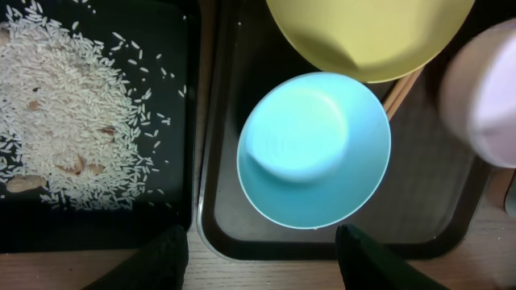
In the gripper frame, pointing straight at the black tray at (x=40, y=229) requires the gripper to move down.
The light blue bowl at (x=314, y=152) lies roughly 15.7 cm from the fingertips.
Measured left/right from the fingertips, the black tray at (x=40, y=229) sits 17.2 cm left.
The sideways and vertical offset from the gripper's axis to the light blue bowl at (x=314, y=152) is 5.1 cm right and 4.0 cm down.
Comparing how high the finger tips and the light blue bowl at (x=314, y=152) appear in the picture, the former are lower.
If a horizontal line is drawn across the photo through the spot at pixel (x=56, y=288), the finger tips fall above it.
